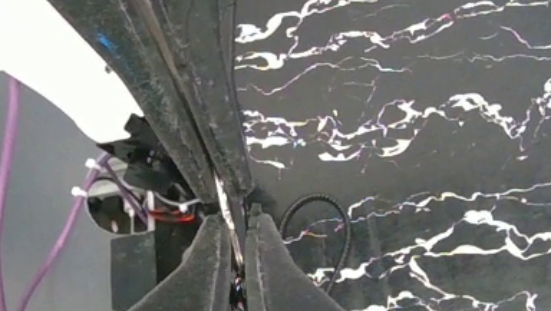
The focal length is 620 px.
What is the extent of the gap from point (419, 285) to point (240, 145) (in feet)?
1.267

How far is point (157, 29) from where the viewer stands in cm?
11.5

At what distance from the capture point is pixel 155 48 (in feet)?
0.386

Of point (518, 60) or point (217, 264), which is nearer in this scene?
point (217, 264)

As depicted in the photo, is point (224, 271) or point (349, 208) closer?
point (224, 271)

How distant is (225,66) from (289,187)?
42.2cm

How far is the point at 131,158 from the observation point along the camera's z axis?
17.58 inches

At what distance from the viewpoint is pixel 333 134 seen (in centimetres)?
55.7

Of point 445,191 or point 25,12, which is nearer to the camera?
point 25,12

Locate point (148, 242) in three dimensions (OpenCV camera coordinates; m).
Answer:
(-0.112, 0.077, 0.544)

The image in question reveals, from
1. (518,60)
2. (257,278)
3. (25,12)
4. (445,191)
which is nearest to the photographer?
(257,278)

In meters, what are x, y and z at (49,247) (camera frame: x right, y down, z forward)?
(-0.208, 0.084, 0.563)

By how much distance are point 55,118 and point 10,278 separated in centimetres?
16.6

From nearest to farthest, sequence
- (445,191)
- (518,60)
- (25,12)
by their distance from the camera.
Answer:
1. (25,12)
2. (445,191)
3. (518,60)

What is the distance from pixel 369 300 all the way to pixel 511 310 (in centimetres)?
10.3

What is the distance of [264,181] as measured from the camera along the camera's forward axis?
55.1 cm

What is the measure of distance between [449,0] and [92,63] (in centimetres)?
36.0

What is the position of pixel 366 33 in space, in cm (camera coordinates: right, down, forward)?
(8.6, -11.6, 59.7)

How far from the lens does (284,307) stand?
0.089 metres

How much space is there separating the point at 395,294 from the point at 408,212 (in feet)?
0.223

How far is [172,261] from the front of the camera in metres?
0.538

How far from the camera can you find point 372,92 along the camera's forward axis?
0.568m

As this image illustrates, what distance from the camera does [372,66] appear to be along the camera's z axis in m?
0.580
